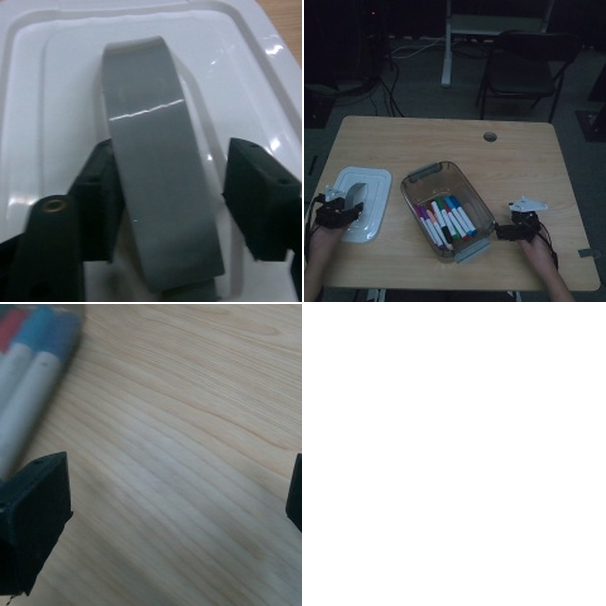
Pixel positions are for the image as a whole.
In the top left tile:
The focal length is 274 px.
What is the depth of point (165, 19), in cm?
17.0
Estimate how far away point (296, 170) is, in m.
0.126
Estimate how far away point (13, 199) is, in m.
0.116
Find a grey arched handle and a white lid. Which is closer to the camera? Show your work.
Grey arched handle: pixel (155, 145), depth ~ 8.4 cm
White lid: pixel (10, 126), depth ~ 13.0 cm
Depths: 8.4 < 13.0
Closer to the camera: grey arched handle
